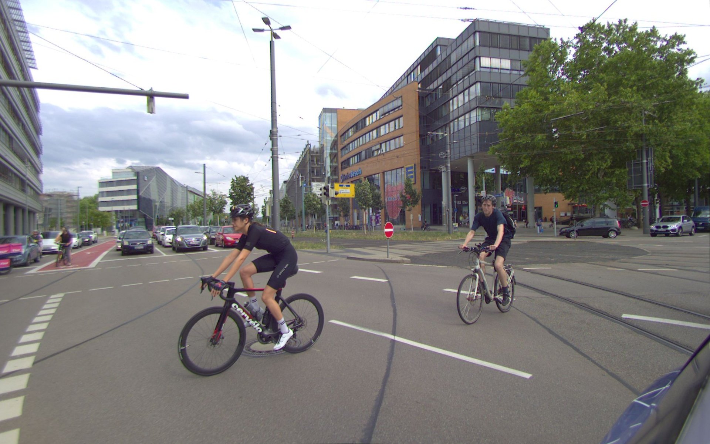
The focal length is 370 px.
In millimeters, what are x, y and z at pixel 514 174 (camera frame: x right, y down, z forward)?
(18306, -4624, 40957)

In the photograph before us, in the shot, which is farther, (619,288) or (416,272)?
(416,272)

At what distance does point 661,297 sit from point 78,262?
2134cm

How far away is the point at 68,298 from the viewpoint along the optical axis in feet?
28.0

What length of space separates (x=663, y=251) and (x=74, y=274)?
22.6 meters

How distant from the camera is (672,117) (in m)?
33.3

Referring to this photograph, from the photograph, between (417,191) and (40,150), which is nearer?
(417,191)

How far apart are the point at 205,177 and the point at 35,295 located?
43.0 metres

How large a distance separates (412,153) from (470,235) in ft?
181

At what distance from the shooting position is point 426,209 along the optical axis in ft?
201

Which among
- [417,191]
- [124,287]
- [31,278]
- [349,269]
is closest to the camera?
[124,287]

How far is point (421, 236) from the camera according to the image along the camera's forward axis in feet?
104

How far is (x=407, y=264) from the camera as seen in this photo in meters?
12.6

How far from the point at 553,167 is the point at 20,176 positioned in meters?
56.3

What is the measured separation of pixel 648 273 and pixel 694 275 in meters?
1.10

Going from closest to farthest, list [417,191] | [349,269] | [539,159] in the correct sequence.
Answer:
1. [349,269]
2. [539,159]
3. [417,191]

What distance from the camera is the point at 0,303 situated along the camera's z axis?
8311mm

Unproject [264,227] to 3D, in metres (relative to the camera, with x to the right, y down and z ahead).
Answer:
(-0.92, 0.10, 3.96)

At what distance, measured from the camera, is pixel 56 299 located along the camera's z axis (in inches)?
335

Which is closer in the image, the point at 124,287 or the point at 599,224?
the point at 124,287

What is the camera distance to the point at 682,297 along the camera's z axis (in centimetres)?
690

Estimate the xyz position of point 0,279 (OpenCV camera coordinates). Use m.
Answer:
(-11.94, 2.02, 12.55)

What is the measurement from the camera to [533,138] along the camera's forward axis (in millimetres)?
36882
